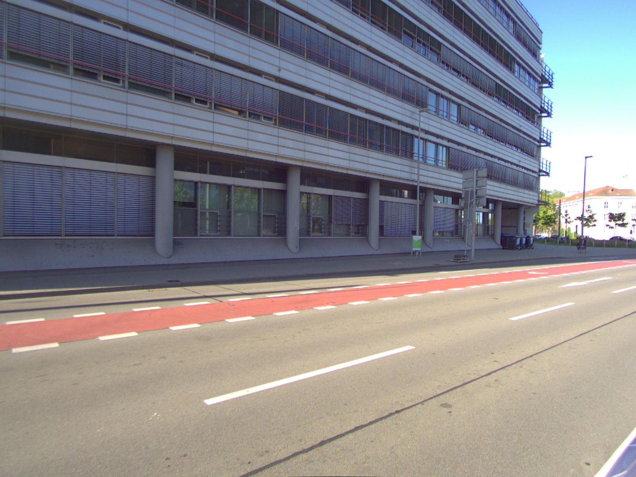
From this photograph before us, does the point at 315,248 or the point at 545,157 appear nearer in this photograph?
the point at 315,248

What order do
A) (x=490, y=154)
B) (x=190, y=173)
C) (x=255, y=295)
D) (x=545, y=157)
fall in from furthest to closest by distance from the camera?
(x=545, y=157), (x=490, y=154), (x=190, y=173), (x=255, y=295)

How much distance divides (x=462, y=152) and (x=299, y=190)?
50.7 ft

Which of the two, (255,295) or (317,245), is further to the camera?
(317,245)

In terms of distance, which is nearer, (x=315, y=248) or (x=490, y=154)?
(x=315, y=248)

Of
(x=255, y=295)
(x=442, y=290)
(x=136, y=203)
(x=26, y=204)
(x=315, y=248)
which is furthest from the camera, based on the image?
(x=315, y=248)

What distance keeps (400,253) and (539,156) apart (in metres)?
30.4

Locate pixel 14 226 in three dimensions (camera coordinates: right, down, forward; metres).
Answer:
(-9.06, -0.35, 12.25)

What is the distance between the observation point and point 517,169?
3584 cm

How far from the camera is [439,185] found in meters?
26.3

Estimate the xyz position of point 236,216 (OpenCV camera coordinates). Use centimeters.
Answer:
(-355, -91, 1741)

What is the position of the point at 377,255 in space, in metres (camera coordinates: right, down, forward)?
(3.40, 0.92, 22.41)

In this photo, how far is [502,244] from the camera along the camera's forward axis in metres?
34.6

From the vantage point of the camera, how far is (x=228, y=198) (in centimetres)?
1716

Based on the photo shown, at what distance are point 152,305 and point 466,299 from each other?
699 centimetres

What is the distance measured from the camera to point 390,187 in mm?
24708

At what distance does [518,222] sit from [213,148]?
132 feet

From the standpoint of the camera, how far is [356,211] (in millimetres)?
22244

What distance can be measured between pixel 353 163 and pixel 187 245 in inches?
366

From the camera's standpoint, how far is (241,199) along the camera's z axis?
1776cm

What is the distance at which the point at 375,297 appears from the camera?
31.4 feet

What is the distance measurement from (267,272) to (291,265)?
2170 mm

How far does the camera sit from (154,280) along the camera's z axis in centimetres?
1175
